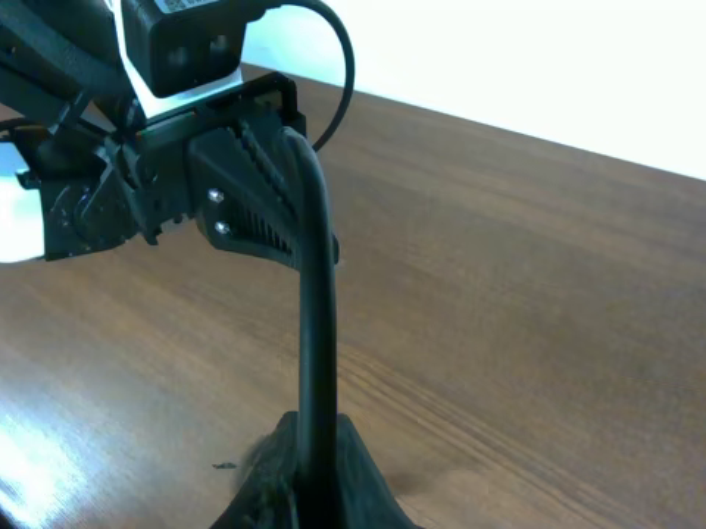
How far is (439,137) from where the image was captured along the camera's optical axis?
691mm

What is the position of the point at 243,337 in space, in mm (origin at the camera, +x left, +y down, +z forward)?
(132, 87, 565)

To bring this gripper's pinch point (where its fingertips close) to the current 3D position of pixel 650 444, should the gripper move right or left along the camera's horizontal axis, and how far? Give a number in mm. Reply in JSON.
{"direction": "right", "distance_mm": 278}

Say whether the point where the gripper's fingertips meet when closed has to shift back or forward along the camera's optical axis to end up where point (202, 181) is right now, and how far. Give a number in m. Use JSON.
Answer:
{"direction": "forward", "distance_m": 0.123}

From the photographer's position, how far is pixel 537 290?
549mm

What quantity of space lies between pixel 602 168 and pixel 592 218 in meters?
0.083

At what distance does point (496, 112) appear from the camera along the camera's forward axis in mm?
670

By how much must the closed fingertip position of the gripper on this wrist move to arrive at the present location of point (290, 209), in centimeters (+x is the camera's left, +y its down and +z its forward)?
(2.1, -5.9, 11.6)

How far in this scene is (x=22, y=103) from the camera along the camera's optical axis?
0.231 meters

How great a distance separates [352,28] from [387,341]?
446 millimetres

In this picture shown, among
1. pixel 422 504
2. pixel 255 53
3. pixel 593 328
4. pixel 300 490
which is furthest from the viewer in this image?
pixel 255 53

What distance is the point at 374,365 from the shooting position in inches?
20.73

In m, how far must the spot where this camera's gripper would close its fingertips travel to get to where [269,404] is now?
0.447

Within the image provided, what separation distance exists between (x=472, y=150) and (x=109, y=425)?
0.579 m

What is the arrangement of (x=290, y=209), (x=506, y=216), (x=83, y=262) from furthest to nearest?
(x=83, y=262) → (x=506, y=216) → (x=290, y=209)

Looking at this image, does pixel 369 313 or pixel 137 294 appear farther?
pixel 137 294

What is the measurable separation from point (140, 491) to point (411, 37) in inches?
25.24

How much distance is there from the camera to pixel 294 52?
2.535 feet

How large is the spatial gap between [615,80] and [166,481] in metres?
0.658

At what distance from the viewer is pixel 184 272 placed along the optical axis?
0.628 meters

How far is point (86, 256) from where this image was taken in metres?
0.668

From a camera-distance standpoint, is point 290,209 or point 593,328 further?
point 593,328

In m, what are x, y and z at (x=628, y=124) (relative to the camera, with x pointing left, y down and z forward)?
(-0.326, -0.167, 0.587)

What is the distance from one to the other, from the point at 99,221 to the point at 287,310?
1.050 feet

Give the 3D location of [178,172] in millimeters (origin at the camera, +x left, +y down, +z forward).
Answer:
(83, -43, 220)

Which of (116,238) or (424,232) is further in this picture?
(424,232)

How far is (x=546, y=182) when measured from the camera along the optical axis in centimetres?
62.5
